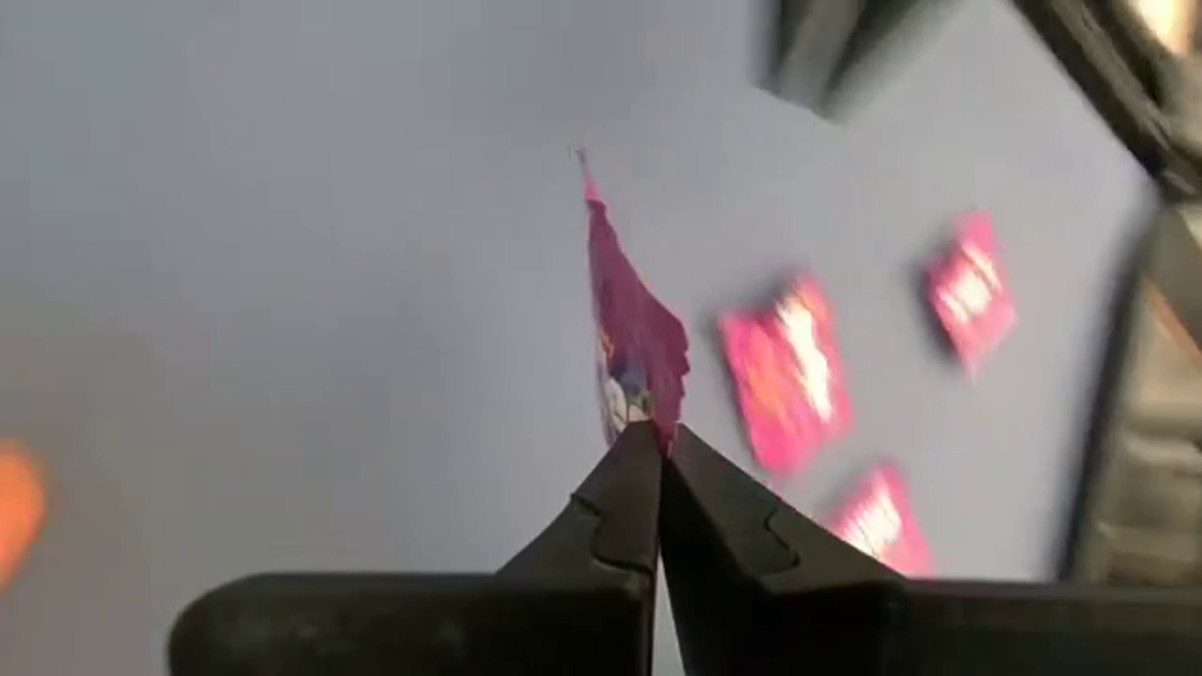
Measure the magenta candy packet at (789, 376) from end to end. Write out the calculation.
Physical size ≈ 7.8 cm
Edge pixels: (772, 308), (810, 456)
Size in pixels = √((810 - 772)² + (456 - 308)²) = 153 px
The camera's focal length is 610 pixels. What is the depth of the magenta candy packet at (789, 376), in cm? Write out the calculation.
Depth = focal length · physical size / size in pixels = 610 · 7.8 / 153 = 31.1 cm
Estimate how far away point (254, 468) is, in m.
0.191
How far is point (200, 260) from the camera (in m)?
0.184
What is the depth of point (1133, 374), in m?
0.450
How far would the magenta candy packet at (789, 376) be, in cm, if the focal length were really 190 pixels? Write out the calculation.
Depth = focal length · physical size / size in pixels = 190 · 7.8 / 153 = 9.7 cm
